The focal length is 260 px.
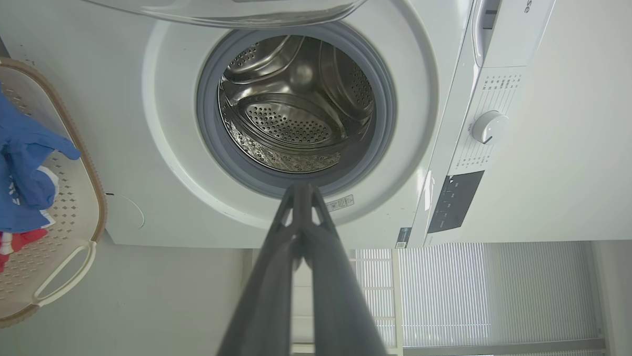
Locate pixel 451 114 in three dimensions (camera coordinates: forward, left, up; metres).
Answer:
(0.436, -0.229, 0.109)

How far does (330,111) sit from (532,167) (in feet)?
1.79

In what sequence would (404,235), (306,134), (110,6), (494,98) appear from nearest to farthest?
(110,6) → (494,98) → (404,235) → (306,134)

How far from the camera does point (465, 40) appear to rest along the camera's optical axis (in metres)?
0.37

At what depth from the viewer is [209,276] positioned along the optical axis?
4.064 ft

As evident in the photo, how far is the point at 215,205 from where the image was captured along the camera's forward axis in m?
0.54

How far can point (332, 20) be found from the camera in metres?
0.36

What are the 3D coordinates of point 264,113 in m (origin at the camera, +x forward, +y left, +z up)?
(0.844, 0.170, 0.212)

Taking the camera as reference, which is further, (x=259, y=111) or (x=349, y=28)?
(x=259, y=111)

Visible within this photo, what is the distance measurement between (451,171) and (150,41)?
0.56 metres

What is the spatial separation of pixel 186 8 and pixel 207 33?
4.1 cm

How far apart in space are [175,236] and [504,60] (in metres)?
0.72

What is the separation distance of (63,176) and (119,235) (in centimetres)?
23.6

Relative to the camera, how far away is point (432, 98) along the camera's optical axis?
41.5 cm

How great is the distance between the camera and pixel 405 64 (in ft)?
1.30

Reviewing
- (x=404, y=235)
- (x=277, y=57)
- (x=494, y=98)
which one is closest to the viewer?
(x=494, y=98)

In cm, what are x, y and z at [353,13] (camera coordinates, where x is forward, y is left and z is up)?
(36.7, -5.4, 23.9)

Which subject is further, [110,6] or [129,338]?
[129,338]

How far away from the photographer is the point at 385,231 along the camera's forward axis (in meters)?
0.58

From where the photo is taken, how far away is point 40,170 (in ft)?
1.02

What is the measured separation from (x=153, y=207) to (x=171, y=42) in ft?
1.11

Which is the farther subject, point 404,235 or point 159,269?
point 159,269

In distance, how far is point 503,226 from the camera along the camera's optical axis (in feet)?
2.06
